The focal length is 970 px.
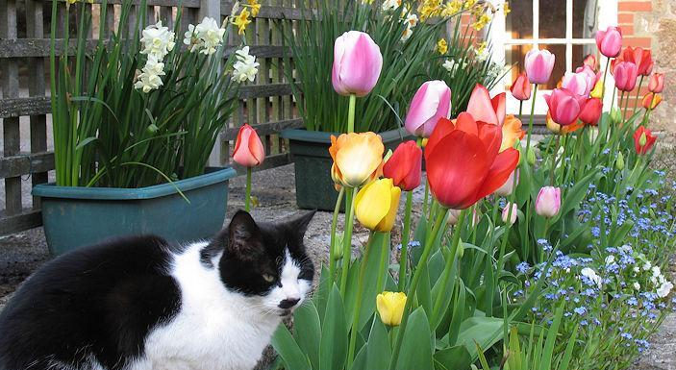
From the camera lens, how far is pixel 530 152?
11.3 ft

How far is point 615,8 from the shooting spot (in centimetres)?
776

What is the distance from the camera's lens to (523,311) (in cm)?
245

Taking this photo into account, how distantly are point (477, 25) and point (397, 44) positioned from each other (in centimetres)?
129

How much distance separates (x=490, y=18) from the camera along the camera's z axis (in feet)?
19.4

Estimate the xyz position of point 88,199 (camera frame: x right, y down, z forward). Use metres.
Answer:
(-0.78, 0.05, 3.05)

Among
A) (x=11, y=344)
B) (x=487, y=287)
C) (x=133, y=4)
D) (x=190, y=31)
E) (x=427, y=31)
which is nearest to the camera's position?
(x=11, y=344)

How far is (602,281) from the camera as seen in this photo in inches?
102

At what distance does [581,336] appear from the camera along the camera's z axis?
262 centimetres

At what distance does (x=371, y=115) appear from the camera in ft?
14.1

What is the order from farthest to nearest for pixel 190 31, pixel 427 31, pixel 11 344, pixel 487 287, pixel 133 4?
1. pixel 427 31
2. pixel 133 4
3. pixel 190 31
4. pixel 487 287
5. pixel 11 344

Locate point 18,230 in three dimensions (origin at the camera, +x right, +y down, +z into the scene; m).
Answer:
(-1.08, 0.15, 3.30)

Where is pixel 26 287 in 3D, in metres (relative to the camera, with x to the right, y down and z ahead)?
(-0.59, 0.20, 1.85)

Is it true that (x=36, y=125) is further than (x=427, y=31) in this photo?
No

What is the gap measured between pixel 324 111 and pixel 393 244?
1152mm

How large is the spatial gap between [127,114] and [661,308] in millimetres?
1781

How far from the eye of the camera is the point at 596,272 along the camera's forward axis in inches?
113

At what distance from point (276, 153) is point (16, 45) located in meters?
2.18

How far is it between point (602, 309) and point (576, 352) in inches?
7.3

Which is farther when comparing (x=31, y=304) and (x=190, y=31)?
(x=190, y=31)

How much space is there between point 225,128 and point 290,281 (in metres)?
2.92

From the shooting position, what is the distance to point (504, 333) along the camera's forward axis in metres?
2.08

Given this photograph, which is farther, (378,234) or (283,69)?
(283,69)
